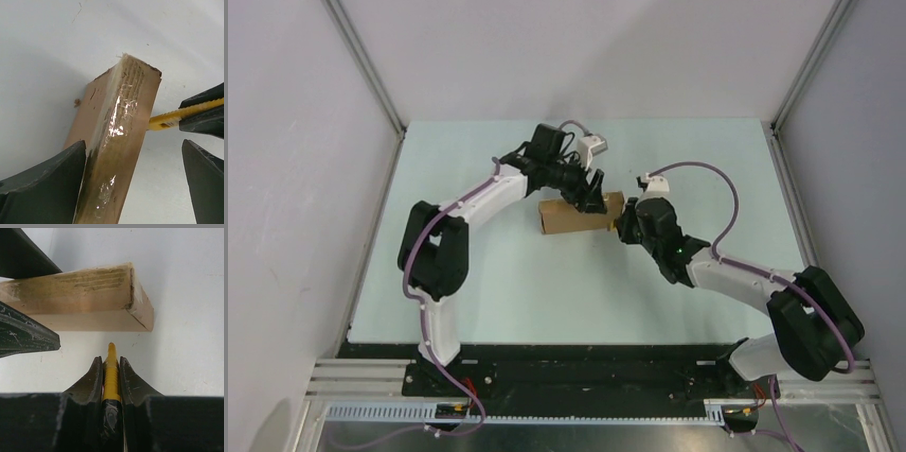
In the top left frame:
Can you confirm the jaws are lined up with the express box located at x=125, y=108 to within 3.8 centimeters? yep
